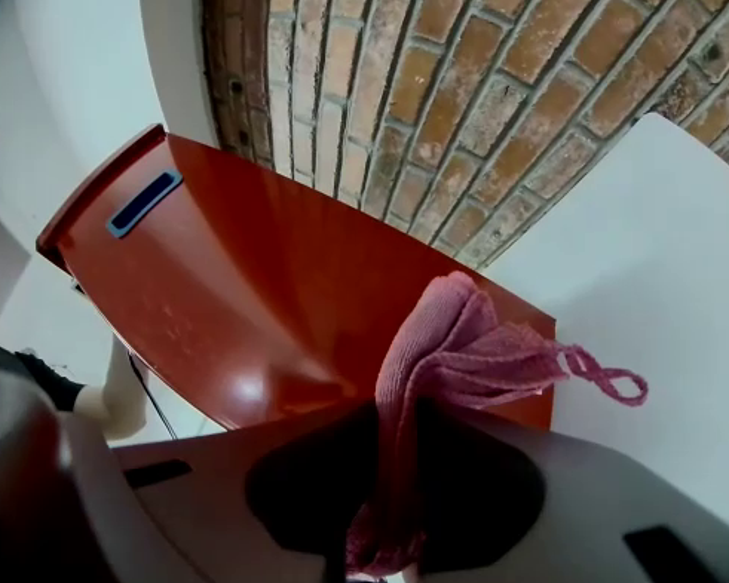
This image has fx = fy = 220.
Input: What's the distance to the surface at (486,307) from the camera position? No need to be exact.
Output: around 10 cm
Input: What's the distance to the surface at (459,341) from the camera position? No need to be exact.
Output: around 10 cm
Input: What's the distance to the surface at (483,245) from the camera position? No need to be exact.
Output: around 40 cm
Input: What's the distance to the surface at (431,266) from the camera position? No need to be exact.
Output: around 17 cm
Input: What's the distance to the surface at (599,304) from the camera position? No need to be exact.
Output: around 18 cm
